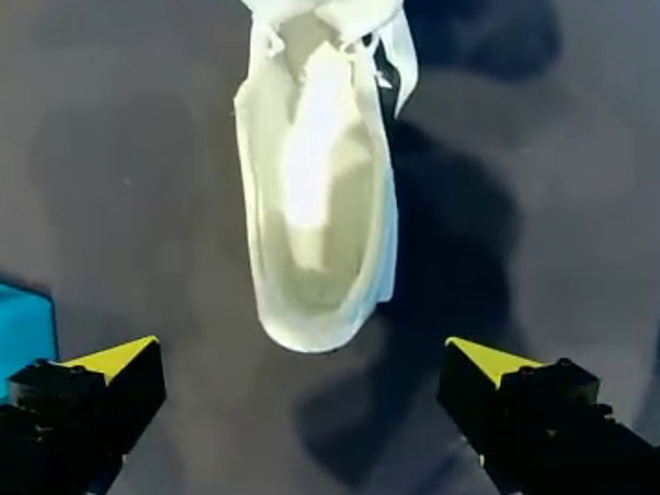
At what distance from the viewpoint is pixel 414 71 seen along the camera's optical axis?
0.819 ft

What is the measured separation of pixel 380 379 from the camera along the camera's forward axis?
0.284 m

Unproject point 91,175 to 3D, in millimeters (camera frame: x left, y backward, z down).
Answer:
(207, -293, -58)

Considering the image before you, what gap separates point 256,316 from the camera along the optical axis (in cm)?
28.9

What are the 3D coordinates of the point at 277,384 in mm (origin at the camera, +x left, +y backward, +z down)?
(40, -293, 108)

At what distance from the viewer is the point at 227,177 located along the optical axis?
0.281 m

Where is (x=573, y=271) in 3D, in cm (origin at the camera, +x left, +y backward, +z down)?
(-18.8, -26.2, 2.4)

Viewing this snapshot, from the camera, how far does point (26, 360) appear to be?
0.896 ft

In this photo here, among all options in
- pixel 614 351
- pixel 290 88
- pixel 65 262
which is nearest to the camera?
pixel 290 88

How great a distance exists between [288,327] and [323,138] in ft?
0.425

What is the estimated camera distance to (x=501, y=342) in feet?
0.894

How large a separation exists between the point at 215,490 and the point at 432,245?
0.973ft

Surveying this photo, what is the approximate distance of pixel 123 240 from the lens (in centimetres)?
29.5

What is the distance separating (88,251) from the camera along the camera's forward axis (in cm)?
30.0

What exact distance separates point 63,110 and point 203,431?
32.1 cm

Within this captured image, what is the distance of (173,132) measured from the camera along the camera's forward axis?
282 mm

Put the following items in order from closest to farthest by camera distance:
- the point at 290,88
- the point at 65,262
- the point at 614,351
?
the point at 290,88 → the point at 614,351 → the point at 65,262

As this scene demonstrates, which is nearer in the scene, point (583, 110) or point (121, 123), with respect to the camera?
point (583, 110)

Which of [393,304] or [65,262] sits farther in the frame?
[65,262]

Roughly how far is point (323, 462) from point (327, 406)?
58mm

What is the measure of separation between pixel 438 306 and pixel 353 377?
3.23 inches

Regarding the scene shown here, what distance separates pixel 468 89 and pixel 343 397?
0.247m
